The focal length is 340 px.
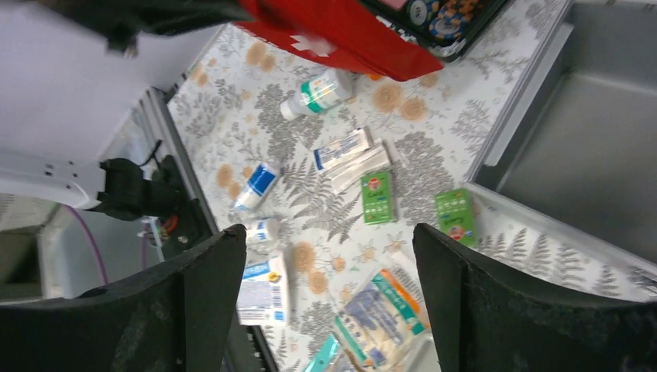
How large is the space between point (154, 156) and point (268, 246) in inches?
15.27

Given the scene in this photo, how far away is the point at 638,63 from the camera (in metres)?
0.270

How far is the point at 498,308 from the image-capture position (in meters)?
0.074

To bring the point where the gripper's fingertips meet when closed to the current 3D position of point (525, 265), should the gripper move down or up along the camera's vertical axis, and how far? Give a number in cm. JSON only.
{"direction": "down", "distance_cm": 5.4}

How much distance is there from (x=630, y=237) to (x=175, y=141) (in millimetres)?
693

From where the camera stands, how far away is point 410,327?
1.171ft

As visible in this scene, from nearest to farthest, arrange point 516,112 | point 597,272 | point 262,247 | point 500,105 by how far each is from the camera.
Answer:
point 516,112, point 597,272, point 500,105, point 262,247

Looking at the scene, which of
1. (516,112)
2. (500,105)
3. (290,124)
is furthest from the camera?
(290,124)

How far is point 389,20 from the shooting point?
1.330 ft

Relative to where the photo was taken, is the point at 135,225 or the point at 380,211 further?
the point at 135,225

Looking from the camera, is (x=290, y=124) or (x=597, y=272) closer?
(x=597, y=272)

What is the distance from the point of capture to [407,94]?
417 mm

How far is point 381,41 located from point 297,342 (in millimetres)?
372

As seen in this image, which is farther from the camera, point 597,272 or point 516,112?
point 597,272

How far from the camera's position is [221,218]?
0.555 meters

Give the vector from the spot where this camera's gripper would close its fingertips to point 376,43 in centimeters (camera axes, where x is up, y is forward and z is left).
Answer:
(13.0, 10.6, -3.5)

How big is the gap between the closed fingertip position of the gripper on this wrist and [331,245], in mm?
291

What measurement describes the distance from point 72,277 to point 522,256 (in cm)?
94.9

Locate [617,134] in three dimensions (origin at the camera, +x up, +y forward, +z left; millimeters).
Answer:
(50, 297, -256)

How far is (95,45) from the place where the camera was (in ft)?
2.119

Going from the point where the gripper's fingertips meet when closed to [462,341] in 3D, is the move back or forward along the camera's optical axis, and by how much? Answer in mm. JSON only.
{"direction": "back", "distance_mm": 54}

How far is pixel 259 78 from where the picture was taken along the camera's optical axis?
0.567 m

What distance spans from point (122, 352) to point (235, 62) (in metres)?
0.626

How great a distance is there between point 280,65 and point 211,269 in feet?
1.636

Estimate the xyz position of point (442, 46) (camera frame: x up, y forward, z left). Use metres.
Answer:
(0.158, 0.366, -0.121)

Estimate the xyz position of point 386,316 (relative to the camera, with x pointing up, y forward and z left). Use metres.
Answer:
(-0.142, 0.374, -0.061)

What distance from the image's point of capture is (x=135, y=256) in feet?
2.190
